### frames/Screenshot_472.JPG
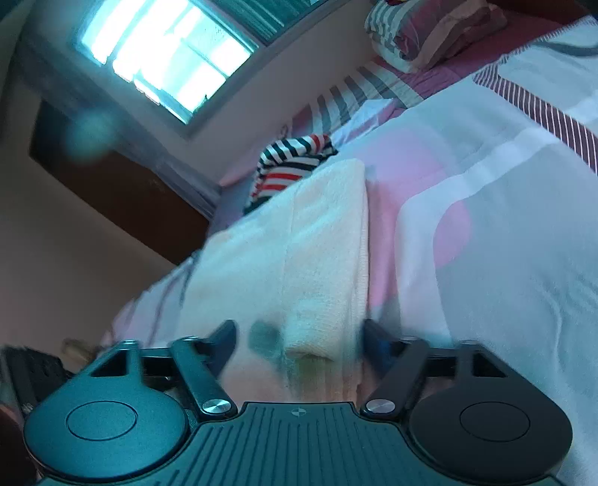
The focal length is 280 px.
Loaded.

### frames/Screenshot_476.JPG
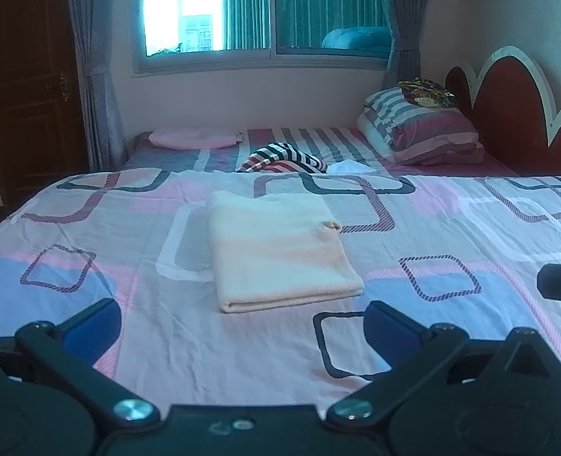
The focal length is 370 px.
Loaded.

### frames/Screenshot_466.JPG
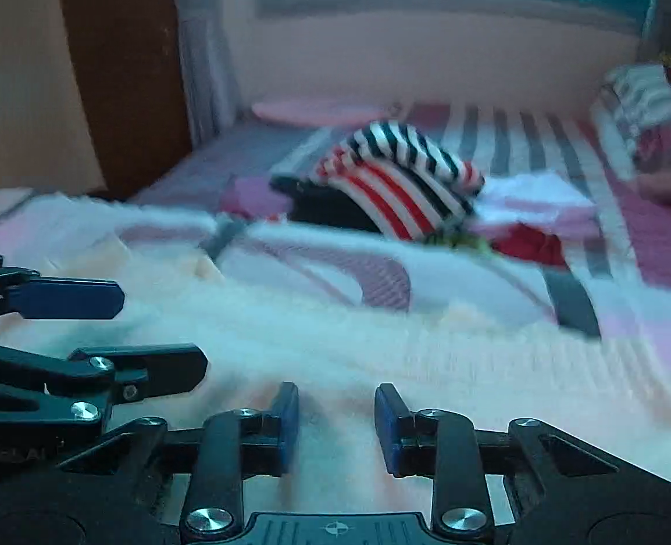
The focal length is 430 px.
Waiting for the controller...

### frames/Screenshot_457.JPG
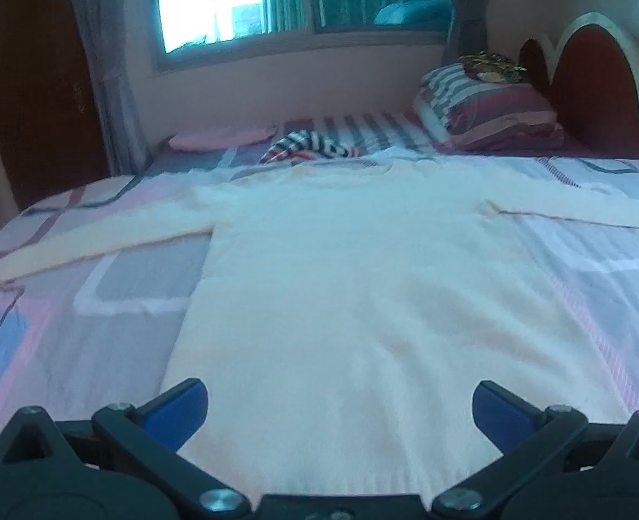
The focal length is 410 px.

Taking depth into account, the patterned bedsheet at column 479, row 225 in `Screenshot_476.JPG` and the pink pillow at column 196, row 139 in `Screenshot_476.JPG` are 64.0 in apart.
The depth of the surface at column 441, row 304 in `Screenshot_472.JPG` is 5.1 in.
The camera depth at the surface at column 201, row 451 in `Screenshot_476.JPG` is 2.0 in.
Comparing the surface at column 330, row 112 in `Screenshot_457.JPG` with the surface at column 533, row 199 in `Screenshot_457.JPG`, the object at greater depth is the surface at column 330, row 112 in `Screenshot_457.JPG`.
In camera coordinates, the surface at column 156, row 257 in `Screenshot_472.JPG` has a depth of 102.7 in.
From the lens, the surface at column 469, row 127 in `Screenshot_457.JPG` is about 58.4 in away.
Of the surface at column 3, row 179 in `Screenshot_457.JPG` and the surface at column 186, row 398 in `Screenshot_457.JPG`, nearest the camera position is the surface at column 186, row 398 in `Screenshot_457.JPG`.
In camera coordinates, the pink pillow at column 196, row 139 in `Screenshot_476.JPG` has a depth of 77.1 in.
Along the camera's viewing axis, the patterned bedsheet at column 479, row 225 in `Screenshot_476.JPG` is 25.7 in out.
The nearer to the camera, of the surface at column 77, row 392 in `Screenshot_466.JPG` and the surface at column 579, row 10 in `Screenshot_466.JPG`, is the surface at column 77, row 392 in `Screenshot_466.JPG`.
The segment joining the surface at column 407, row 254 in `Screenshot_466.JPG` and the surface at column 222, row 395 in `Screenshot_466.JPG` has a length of 5.9 in.
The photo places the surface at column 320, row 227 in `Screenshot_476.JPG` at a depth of 21.9 in.
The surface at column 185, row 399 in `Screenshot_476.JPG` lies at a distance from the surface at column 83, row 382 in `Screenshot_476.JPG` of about 11.6 in.
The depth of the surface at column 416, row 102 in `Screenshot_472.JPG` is 29.5 in.
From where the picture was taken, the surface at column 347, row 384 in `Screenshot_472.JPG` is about 4.6 in away.
